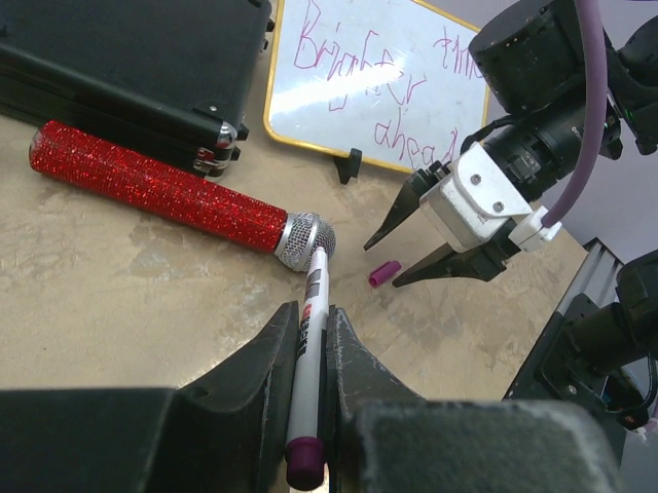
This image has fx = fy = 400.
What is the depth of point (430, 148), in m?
0.50
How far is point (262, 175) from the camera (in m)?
0.40
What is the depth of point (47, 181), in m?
0.29
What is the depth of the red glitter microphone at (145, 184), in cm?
28.4
